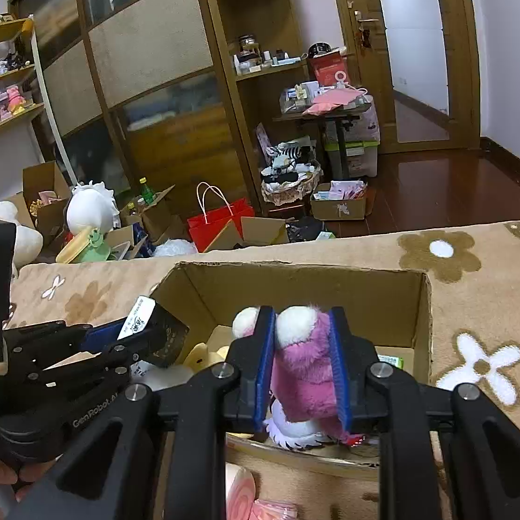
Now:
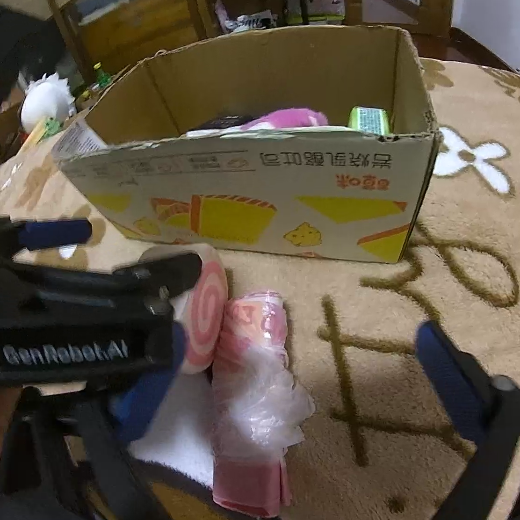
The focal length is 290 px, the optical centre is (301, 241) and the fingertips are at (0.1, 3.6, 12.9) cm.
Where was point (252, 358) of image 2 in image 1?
out of view
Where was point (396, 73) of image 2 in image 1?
[418, 312]
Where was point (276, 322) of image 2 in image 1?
out of view
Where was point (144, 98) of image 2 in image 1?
[184, 293]
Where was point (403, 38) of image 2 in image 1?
[426, 282]
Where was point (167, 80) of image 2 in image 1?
[201, 284]
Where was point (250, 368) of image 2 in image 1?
out of view
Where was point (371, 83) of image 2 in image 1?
[396, 315]
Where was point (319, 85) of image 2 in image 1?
[345, 315]
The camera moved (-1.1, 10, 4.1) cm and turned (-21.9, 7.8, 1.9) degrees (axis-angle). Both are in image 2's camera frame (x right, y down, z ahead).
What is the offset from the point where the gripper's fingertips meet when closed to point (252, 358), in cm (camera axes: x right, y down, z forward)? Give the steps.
Same point in image 1: out of view, so can't triangulate
Depth by eye ≈ 14.3 cm
Right of the camera ≈ -2.6 cm
Down from the camera ≈ 6.2 cm
Offset = (right, down, depth) - fingertips = (-2.6, 6.2, 14.3) - (0.1, 3.6, 12.9) = (-2.7, 2.6, 1.4) cm
Between the fingers? no
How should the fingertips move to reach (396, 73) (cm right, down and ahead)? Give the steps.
Same point in image 1: (418, 312)
Lens distortion: too large to triangulate
Depth by eye ≈ 19.7 cm
Right of the camera ≈ 7.7 cm
Down from the camera ≈ -13.7 cm
Offset = (right, down, depth) - fingertips = (7.7, -13.7, 19.7) - (0.1, 3.6, 12.9) = (7.6, -17.3, 6.8) cm
Between the fingers? no
